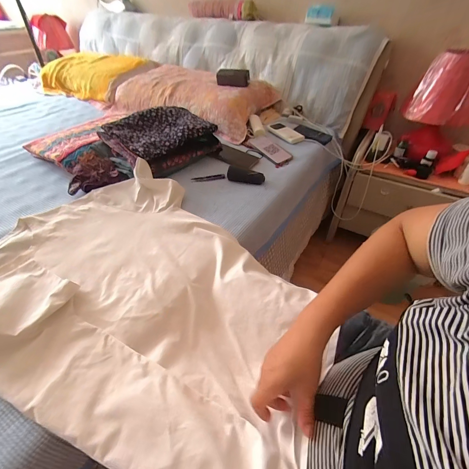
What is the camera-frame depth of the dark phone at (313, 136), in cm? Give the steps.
Edges: (294, 127), (330, 141)
Actual span across the view ~ 14.6 cm
Span in the image = sqrt((330 - 294)**2 + (141 - 127)**2) = 39 px
Focal length ~ 260 px
Distance = focal length * actual span / span in the image = 260 * 14.6 / 39 = 97.3 cm
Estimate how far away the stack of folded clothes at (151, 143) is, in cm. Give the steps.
Edges: (117, 157), (208, 121)
Actual span across the view ~ 30.3 cm
Span in the image = sqrt((208 - 117)**2 + (157 - 121)**2) = 98 px
Distance = focal length * actual span / span in the image = 260 * 30.3 / 98 = 80.4 cm
